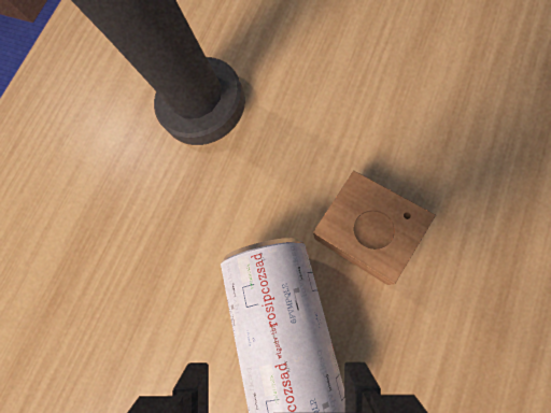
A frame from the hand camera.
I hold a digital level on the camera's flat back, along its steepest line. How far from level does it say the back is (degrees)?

18 degrees.

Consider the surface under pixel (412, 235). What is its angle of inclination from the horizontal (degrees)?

0 degrees.

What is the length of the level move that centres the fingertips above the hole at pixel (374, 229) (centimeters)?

10 centimetres.

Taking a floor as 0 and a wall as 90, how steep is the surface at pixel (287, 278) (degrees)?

32 degrees.

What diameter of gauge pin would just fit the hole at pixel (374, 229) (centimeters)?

3 centimetres.

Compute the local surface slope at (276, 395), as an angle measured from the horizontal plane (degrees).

11 degrees.

